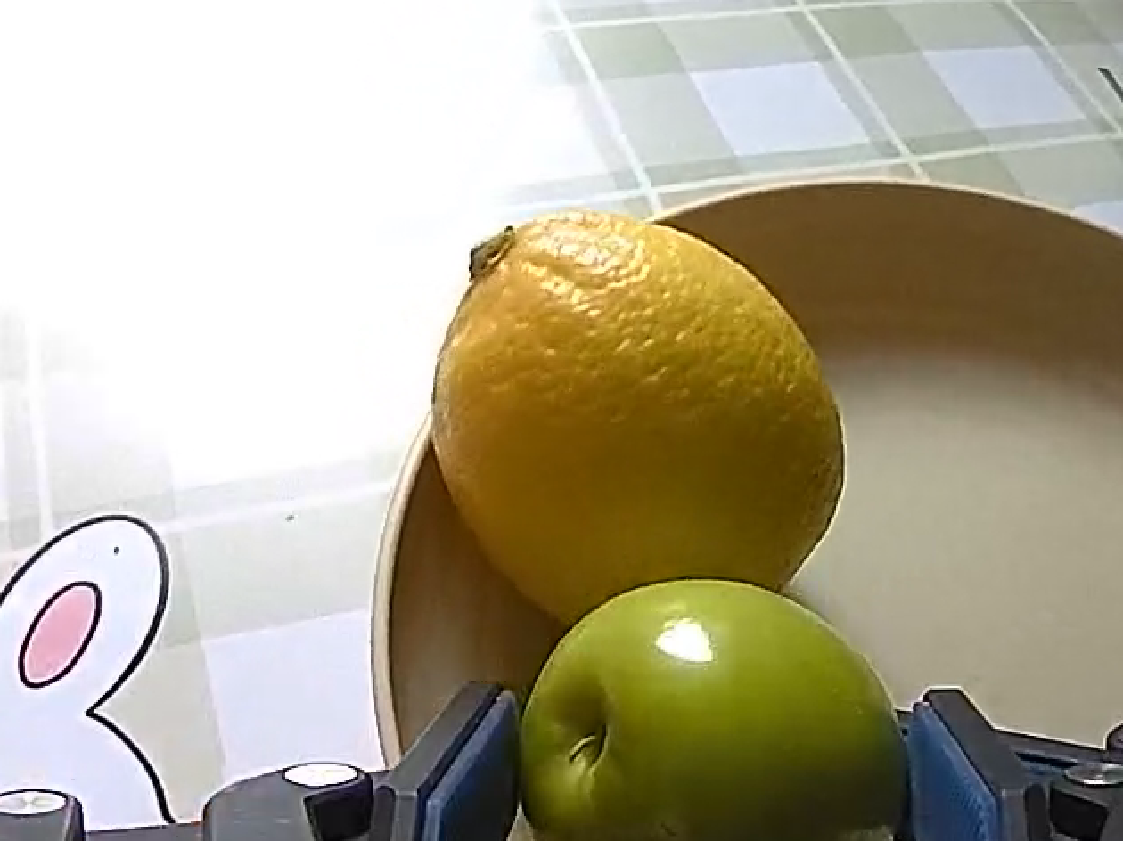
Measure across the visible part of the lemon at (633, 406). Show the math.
Real size ≈ 5.6 cm
Edges: (434, 439), (821, 376)
Size in the image = sqrt((821 - 434)^2 + (439 - 376)^2) = 392 px
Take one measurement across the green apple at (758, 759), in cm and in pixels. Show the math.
Real size ≈ 4.5 cm
Edges: (534, 687), (900, 805)
Size in the image = sqrt((900 - 534)^2 + (805 - 687)^2) = 385 px
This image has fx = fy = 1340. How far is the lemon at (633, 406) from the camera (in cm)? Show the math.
Depth = focal length * real size / size in the image = 1340 * 5.6 / 392 = 19.1 cm
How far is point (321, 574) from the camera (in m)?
0.211
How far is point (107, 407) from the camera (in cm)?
22.2
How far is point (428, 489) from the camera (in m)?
0.193
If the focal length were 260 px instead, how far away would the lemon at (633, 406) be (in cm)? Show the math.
Depth = focal length * real size / size in the image = 260 * 5.6 / 392 = 3.7 cm
